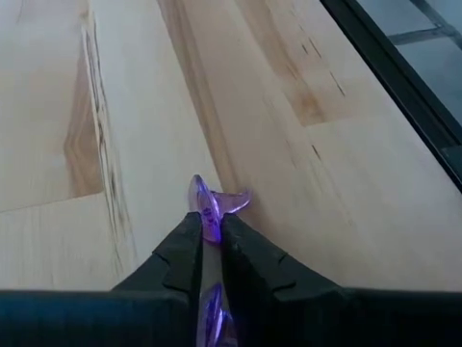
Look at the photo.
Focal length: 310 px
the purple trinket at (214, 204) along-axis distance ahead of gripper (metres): 0.006
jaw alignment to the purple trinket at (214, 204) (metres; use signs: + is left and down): (+0.000, -0.007)
